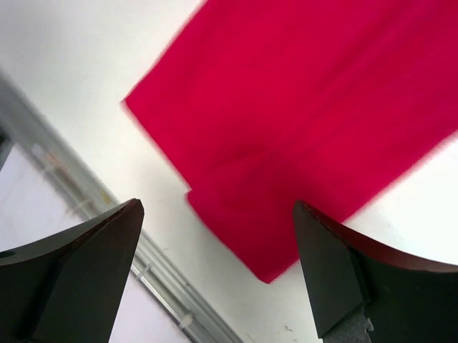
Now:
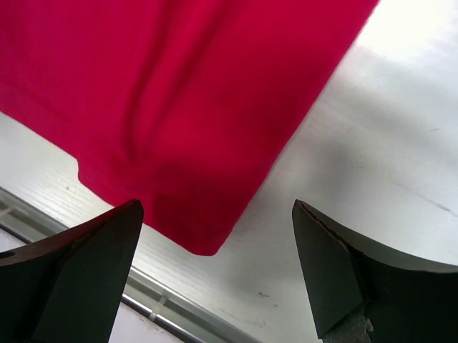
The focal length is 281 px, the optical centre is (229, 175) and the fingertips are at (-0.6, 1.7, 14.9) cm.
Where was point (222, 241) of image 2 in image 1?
[280, 272]
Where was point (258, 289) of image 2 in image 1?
[286, 322]
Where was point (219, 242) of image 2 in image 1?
[277, 273]
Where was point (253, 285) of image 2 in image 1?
[283, 318]
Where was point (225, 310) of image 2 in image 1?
[250, 335]
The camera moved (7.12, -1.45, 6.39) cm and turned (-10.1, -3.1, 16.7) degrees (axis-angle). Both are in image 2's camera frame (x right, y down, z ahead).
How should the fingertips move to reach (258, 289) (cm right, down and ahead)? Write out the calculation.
In image 1: (286, 322)
Lens distortion: small
With the camera's turn undone = (286, 322) rotated by (10.1, 3.1, -16.7) degrees = (329, 243)
Disparity in x = 329 − 258 = 71 px
Pixels from centre = 329 − 229 = 100 px
Depth = (focal length × move right − pixels from centre × move ahead) ÷ disparity = (281 × 7.12 − 100 × 6.39) ÷ 71 = (2000.72 − 639) ÷ 71 = 1361.72 ÷ 71 = 19.2 cm
Right of the camera = (x − centre x) × depth ÷ focal length = (258 − 229) × 19.2 ÷ 281 = 2.0 cm
Down from the camera = (y − centre y) × depth ÷ focal length = (289 − 175) × 19.2 ÷ 281 = 7.8 cm
From the fingertips = (right, down, depth) − fingertips = (2.0, 7.8, 19.2) − (-0.6, 1.7, 14.9) = (2.6, 6.1, 4.3) cm
Between the fingers? no
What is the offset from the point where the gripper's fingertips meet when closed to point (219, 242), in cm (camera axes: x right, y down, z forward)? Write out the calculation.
In image 1: (277, 273)
Lens distortion: small
With the camera's turn undone = (277, 273) rotated by (10.1, 3.1, -16.7) degrees = (309, 202)
Disparity in x = 309 − 219 = 90 px
Pixels from centre = 309 − 229 = 80 px
Depth = (focal length × move right − pixels from centre × move ahead) ÷ disparity = (281 × 7.12 − 80 × 6.39) ÷ 90 = (2000.72 − 511.2) ÷ 90 = 1489.52 ÷ 90 = 16.6 cm
Right of the camera = (x − centre x) × depth ÷ focal length = (219 − 229) × 16.6 ÷ 281 = -0.6 cm
Down from the camera = (y − centre y) × depth ÷ focal length = (242 − 175) × 16.6 ÷ 281 = 4.0 cm
From the fingertips = (right, down, depth) − fingertips = (-0.6, 4.0, 16.6) − (-0.6, 1.7, 14.9) = (0.0, 2.3, 1.7) cm
Between the fingers? no
